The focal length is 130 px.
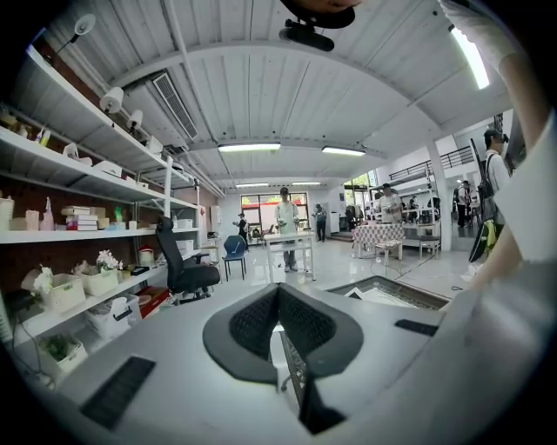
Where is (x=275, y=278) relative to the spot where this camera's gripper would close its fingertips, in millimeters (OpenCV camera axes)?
(-26, 1031, 2202)

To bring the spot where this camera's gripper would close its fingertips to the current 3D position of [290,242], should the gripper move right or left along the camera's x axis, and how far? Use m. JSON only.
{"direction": "right", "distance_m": 0.268}

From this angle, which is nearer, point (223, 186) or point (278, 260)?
point (278, 260)

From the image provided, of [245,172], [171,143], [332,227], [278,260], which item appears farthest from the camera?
[332,227]

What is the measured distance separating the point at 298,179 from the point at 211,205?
3694 mm

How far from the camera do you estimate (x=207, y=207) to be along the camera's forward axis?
4734mm

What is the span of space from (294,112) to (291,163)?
6.935 feet

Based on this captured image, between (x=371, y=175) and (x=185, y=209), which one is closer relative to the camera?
(x=185, y=209)

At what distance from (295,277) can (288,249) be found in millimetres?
583

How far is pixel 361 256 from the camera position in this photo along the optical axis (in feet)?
9.00

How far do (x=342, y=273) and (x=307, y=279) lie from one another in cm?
67.2

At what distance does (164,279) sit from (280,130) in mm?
3351

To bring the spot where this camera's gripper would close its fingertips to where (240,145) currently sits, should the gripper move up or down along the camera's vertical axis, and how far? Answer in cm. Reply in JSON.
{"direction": "up", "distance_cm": 149.8}

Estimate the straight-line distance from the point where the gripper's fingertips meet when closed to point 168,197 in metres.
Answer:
1.95

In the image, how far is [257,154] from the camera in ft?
10.77

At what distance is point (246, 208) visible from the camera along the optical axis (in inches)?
205.65

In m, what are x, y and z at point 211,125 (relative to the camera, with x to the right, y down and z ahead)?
(-1.216, -1.798, 2.001)

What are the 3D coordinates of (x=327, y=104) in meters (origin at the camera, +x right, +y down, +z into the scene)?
(0.879, -1.993, 1.720)

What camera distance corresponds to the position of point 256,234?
207.06 inches

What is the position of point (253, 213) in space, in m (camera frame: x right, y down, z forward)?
(-0.923, -0.290, 5.246)

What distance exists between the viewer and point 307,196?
209.16 inches

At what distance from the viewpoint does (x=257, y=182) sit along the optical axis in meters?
4.96

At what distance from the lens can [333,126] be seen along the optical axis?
2284 millimetres

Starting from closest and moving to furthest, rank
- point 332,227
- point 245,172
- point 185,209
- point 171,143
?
1. point 171,143
2. point 185,209
3. point 245,172
4. point 332,227

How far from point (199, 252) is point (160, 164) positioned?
166.3 cm

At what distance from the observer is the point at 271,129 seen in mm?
2365

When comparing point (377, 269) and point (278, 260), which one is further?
point (278, 260)
